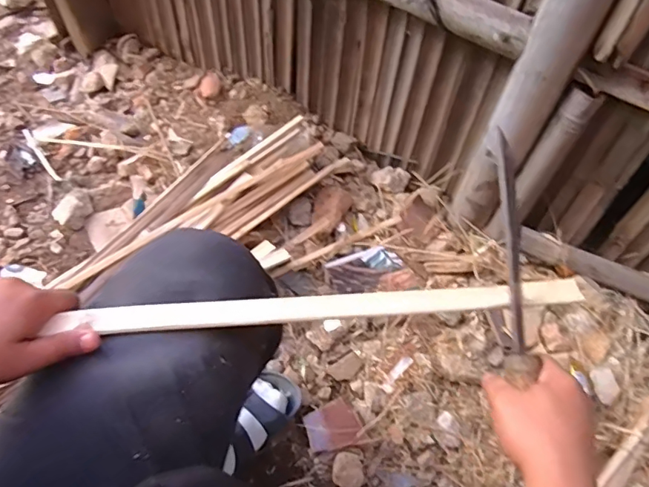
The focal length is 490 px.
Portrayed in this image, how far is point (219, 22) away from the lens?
1.009m

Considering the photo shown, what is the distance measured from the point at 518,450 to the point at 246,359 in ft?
0.831

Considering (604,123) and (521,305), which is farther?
(604,123)

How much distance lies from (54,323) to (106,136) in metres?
0.686

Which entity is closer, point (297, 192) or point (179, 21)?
point (297, 192)

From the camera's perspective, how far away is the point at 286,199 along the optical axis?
2.980 feet

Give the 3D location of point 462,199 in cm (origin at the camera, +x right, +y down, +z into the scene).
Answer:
(25.4, -8.1, 90.6)

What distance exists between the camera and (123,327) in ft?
1.412

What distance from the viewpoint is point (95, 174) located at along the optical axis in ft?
3.298

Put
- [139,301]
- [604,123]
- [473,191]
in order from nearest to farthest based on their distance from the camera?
[139,301], [604,123], [473,191]

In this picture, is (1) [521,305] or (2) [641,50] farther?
(2) [641,50]

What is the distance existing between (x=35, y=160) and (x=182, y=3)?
448mm

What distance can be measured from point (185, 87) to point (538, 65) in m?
0.732

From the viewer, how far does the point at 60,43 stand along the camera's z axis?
1160mm

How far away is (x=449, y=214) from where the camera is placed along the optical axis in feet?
3.175

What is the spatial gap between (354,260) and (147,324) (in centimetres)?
51.7

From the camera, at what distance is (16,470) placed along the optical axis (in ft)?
1.313

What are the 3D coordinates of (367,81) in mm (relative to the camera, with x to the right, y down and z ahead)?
(81, -304, 924)

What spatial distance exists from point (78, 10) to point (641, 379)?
4.495 feet

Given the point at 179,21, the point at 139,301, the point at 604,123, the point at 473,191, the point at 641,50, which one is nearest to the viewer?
the point at 139,301

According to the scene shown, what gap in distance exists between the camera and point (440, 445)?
78.1cm

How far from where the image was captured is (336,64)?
93.2 centimetres

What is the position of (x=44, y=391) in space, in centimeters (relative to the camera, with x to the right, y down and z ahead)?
(-23.7, 12.6, 41.8)
